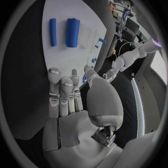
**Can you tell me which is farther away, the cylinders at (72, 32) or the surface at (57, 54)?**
The surface at (57, 54)

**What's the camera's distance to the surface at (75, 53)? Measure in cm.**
16.2cm

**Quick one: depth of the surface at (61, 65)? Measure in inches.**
5.6in

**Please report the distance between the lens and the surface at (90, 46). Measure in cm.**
20.6cm

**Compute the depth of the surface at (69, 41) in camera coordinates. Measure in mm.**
92mm

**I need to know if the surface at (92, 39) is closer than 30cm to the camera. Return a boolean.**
True

